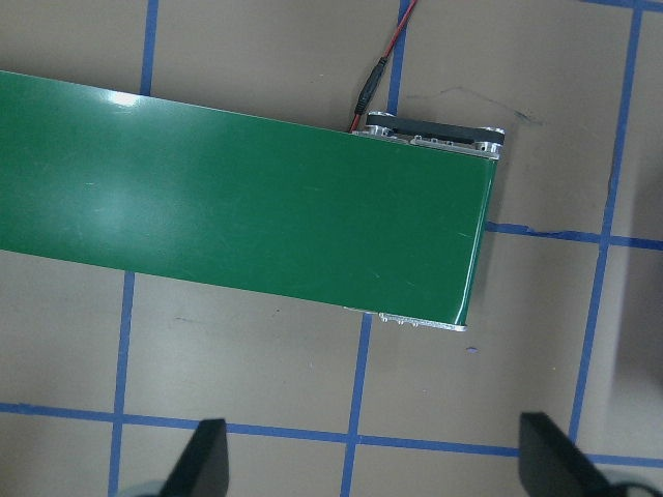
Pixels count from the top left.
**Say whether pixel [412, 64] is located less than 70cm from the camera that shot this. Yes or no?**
Yes.

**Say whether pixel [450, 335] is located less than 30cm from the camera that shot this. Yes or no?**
No.

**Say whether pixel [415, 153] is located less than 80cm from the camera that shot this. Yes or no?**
Yes.

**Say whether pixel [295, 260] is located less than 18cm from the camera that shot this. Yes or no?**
No.

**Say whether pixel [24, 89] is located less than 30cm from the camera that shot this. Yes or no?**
No.

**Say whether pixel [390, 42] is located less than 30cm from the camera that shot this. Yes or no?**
No.

